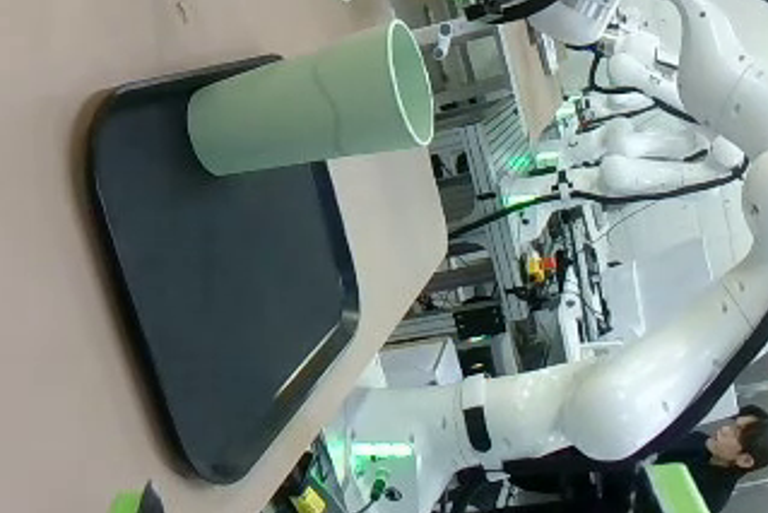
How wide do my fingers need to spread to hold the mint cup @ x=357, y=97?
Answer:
It measures about 2.8 inches.
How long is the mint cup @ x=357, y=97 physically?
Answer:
Around 6.7 inches, longest side.
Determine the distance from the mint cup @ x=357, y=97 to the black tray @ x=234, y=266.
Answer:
Around 6.5 inches, point to point.
